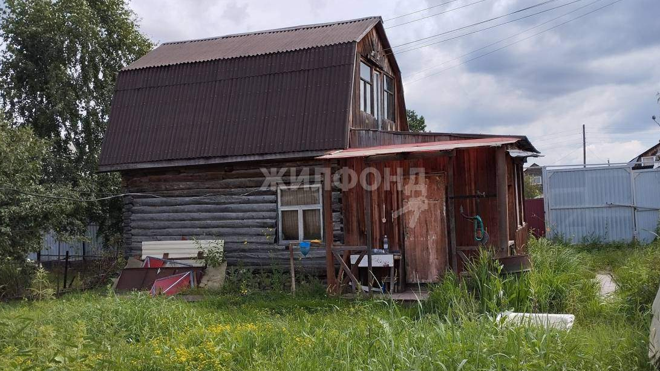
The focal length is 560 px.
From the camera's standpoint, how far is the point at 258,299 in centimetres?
1066

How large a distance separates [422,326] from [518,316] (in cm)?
96

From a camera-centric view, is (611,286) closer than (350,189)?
Yes

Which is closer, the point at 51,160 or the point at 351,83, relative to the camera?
the point at 351,83

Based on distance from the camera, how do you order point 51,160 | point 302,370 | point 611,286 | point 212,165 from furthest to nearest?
point 51,160 → point 212,165 → point 611,286 → point 302,370

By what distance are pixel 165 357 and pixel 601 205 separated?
48.8 ft

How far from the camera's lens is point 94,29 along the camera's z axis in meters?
19.9

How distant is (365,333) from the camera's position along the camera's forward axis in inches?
222

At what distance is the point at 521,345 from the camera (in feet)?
14.6

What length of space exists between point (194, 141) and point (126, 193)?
2647 millimetres

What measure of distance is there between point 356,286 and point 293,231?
324 cm

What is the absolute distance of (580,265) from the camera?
32.7 ft

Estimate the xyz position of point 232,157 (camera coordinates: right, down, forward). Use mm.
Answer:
(-2278, -657, 13163)

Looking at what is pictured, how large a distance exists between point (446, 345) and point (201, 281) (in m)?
9.24

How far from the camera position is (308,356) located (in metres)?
5.22

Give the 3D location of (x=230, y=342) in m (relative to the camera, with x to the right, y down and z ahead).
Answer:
(-1.10, 1.74, 6.17)

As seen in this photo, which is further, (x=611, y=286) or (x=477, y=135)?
(x=477, y=135)

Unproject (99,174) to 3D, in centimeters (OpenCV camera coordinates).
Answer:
(-809, -37, 1984)

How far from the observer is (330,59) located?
13186 millimetres

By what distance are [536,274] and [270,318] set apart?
12.7 ft

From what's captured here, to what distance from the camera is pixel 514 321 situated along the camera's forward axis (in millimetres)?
5199

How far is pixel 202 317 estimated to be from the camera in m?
8.05

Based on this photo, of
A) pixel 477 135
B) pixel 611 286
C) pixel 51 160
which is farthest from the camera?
pixel 51 160
